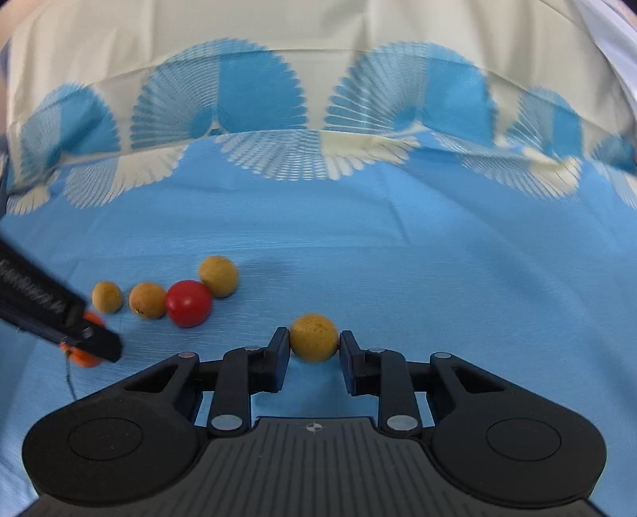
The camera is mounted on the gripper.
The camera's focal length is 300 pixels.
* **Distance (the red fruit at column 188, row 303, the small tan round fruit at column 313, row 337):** 89 mm
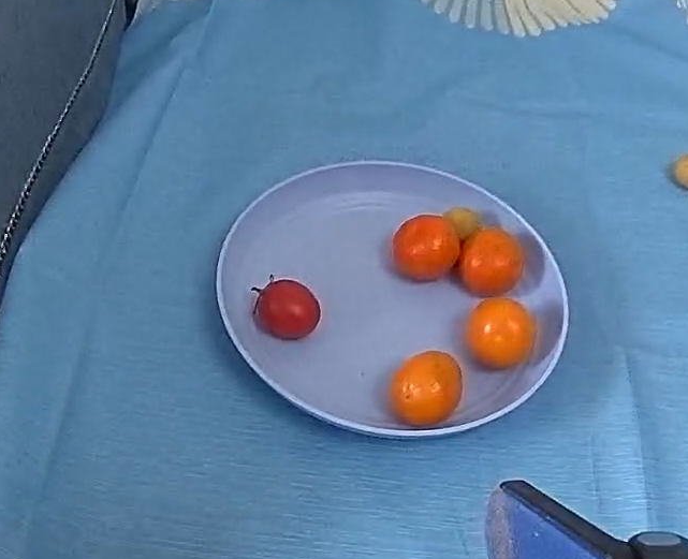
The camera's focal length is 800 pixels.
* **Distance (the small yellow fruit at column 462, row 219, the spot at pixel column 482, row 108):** 145 mm
